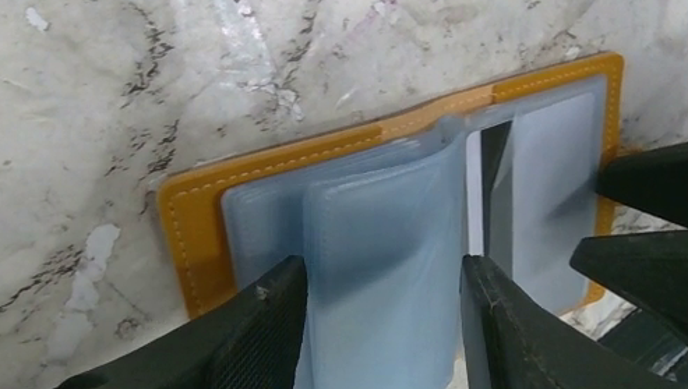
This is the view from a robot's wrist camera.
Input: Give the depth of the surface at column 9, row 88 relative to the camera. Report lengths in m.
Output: approx. 0.123 meters
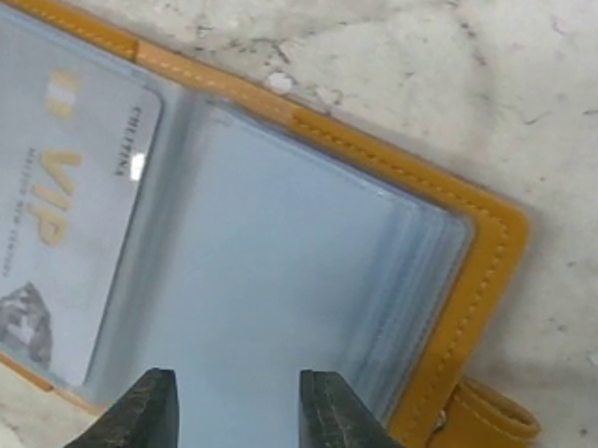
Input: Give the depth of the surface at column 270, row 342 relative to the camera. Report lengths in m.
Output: approx. 0.187 meters
